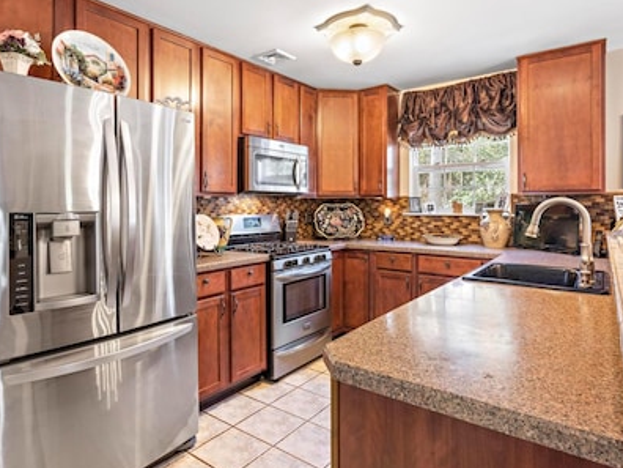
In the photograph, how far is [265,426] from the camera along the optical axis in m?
2.45

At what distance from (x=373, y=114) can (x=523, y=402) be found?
3450 mm

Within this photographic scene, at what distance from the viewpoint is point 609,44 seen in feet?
9.78

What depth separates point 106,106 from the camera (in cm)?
171

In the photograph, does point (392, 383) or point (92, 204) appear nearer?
point (392, 383)

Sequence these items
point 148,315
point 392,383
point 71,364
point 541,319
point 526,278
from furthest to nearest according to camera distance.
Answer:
point 526,278 → point 148,315 → point 71,364 → point 541,319 → point 392,383

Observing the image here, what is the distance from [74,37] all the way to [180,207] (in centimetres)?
97

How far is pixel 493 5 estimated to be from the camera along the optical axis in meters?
2.36

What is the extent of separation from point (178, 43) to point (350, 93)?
6.06ft

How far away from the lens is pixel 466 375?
2.96 feet

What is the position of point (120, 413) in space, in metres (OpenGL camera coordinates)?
(-0.87, -0.80, -1.85)

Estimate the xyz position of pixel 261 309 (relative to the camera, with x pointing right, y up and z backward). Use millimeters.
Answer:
(-363, -524, -2921)

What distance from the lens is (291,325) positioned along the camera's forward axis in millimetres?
3127

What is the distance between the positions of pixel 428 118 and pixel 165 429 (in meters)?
3.28

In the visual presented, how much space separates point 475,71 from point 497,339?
305 cm

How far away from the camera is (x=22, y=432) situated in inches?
60.5

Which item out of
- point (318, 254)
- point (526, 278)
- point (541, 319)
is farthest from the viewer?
point (318, 254)

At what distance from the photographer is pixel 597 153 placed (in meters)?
2.94

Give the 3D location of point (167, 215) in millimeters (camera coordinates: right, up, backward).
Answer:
(-729, 101, -2009)

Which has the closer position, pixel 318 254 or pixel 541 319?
pixel 541 319

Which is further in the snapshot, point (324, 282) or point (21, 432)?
point (324, 282)

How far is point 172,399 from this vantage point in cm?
208

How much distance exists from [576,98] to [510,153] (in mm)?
741
